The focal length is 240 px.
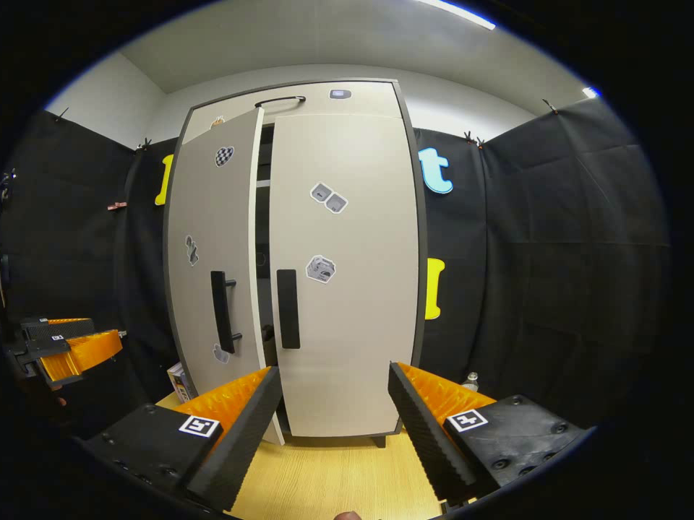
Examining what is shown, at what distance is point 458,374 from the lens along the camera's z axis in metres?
1.107

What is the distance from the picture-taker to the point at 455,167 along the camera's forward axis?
1095mm

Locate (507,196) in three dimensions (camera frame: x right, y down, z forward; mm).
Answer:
(826, -367, 942)

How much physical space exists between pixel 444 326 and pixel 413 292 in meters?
0.854

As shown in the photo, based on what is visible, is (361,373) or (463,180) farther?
(463,180)

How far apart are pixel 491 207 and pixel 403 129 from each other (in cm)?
95.9

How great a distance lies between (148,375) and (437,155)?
81.58 inches

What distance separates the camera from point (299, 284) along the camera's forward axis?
14.96 inches

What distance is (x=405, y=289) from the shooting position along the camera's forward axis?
0.395m

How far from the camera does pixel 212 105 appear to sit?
0.374 metres

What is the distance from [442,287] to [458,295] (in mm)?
118

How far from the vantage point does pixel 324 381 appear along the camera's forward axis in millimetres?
386

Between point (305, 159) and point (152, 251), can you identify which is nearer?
point (305, 159)

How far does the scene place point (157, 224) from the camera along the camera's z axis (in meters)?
0.870

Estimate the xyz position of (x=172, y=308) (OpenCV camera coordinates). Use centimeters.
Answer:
(-36.2, 11.3, 37.4)

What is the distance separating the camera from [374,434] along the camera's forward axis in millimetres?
397

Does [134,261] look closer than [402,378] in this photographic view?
No

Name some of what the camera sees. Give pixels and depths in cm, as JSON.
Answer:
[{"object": "small box", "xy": [178, 379], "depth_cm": 44.9}, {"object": "bottle", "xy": [471, 380], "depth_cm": 56.4}, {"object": "black vertical handle", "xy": [288, 308], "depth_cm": 36.5}]
